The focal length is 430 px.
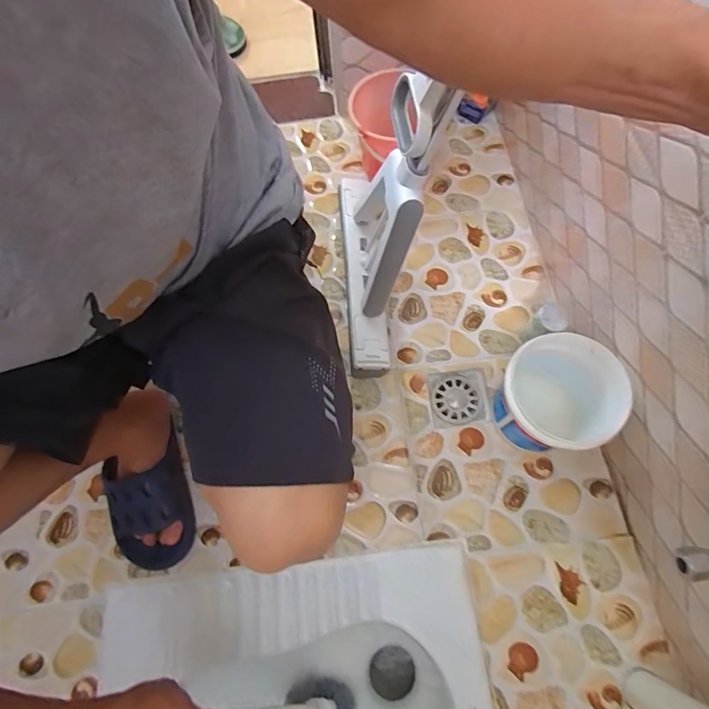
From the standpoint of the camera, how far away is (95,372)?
0.441 meters

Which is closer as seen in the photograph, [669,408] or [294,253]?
[294,253]

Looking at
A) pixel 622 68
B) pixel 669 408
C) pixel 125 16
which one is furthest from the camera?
pixel 669 408

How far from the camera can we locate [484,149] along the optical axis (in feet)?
2.940

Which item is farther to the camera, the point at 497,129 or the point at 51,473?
the point at 497,129

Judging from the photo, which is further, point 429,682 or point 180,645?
point 429,682

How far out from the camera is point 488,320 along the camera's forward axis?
0.757 m

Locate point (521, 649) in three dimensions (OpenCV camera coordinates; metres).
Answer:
(0.228, 0.402, 0.583)

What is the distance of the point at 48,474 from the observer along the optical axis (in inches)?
15.93

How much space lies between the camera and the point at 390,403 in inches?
28.13

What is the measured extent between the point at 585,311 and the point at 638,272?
139 mm

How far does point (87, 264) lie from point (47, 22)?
0.139 metres

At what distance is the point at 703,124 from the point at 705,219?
0.248 metres

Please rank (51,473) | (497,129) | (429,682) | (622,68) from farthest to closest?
1. (497,129)
2. (429,682)
3. (51,473)
4. (622,68)

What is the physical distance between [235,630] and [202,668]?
0.063 m

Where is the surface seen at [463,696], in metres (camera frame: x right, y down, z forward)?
(0.145, 0.454, 0.567)

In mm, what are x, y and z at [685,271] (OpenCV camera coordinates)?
(364, -91, 471)

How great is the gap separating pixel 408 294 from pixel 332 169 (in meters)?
0.331

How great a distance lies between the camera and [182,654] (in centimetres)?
58.6

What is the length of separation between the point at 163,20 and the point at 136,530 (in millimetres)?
628

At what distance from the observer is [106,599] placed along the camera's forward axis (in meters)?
0.625

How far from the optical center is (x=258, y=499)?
370 mm

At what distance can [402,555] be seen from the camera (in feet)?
2.064
